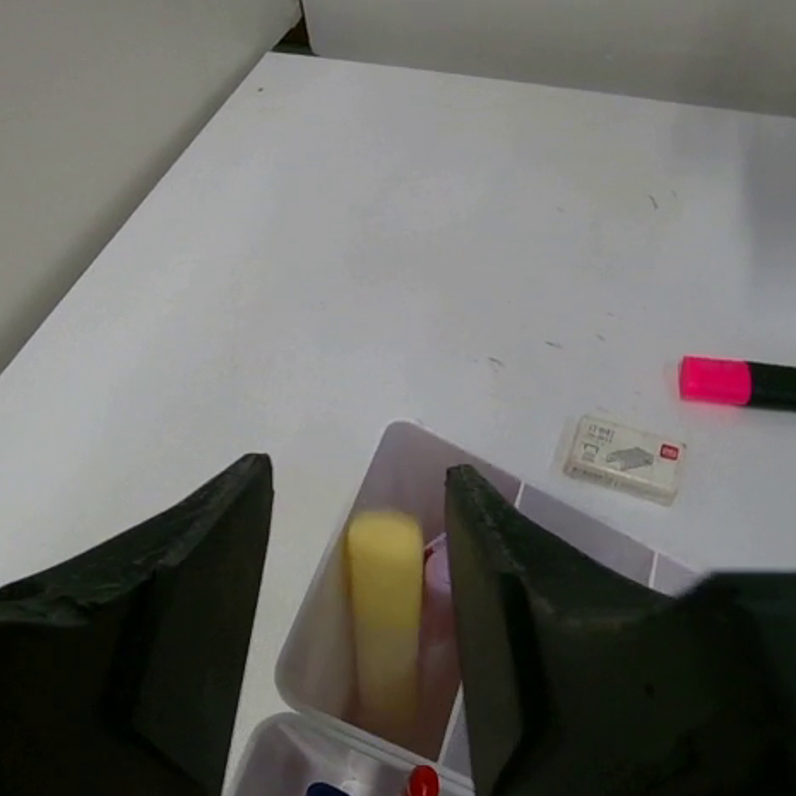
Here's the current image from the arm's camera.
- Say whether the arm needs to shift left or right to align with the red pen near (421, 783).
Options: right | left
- right
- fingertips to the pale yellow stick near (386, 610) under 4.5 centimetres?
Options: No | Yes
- No
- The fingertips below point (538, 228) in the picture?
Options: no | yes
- yes
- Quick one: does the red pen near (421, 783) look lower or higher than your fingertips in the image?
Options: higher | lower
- lower
